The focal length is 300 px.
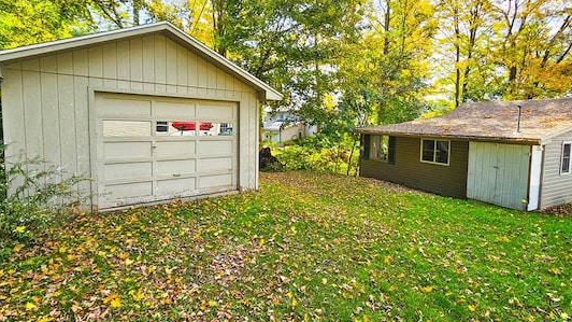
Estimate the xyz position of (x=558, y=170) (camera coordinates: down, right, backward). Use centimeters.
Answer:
(30, 865, -897)

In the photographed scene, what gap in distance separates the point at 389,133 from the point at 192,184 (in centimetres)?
863

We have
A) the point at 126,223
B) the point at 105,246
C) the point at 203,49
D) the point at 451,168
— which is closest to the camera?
the point at 105,246

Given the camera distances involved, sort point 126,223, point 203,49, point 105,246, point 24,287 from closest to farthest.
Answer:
point 24,287 < point 105,246 < point 126,223 < point 203,49

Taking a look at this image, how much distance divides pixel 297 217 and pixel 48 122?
462 cm

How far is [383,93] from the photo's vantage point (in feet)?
51.7

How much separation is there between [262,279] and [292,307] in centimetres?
60

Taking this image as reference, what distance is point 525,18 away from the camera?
15851mm

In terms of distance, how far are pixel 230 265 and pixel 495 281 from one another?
3.74 meters

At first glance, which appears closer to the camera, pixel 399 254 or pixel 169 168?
pixel 399 254

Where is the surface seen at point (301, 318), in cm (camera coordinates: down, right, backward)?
(167, 18, -327)

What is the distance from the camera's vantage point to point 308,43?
11.9 m

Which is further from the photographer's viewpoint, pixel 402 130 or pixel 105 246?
pixel 402 130

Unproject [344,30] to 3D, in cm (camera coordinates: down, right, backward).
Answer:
(-529, 240, -1181)

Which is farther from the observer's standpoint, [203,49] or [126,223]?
[203,49]

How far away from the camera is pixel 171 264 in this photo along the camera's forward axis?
158 inches

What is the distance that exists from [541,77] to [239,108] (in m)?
17.6

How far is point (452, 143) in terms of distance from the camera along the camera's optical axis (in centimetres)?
1055

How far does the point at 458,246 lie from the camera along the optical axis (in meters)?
5.41

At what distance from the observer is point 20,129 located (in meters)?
5.00

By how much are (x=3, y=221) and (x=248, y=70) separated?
32.2ft

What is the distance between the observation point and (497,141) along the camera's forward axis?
8893mm

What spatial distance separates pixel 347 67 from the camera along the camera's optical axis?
12.8 metres
